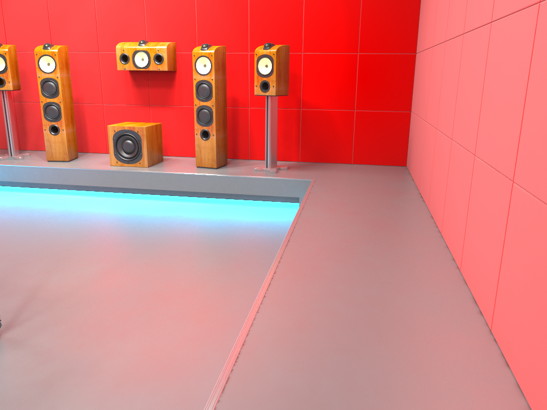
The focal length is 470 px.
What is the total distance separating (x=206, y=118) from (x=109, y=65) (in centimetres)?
135

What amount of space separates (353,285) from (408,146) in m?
2.72

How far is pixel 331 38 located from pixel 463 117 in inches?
93.7

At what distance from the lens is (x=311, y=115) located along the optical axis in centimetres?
443

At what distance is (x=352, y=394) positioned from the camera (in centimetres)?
123

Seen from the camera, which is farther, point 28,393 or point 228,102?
point 228,102

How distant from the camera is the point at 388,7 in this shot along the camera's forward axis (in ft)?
13.4

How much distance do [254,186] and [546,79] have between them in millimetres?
2805

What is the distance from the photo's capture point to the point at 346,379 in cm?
130

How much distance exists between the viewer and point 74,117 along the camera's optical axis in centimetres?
452

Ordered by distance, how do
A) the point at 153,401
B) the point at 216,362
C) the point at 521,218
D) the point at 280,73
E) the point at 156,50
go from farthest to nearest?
the point at 156,50 → the point at 280,73 → the point at 216,362 → the point at 153,401 → the point at 521,218

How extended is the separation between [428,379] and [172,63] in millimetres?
3858

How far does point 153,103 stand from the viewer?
15.3 feet

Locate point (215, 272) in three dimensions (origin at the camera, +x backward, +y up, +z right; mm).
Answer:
(-2606, -372, -322)

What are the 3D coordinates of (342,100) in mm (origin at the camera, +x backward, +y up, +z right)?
(-4347, 958, 630)

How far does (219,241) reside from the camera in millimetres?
3092

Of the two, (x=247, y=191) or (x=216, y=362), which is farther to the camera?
(x=247, y=191)

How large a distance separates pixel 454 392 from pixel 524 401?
0.56 feet

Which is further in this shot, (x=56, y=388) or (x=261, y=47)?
(x=261, y=47)

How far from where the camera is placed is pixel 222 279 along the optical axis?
99.2 inches

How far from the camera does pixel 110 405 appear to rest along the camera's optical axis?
5.09 ft

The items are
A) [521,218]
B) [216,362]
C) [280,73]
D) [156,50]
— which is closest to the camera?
[521,218]

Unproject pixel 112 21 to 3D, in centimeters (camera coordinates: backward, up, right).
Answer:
(-453, 176, -153)
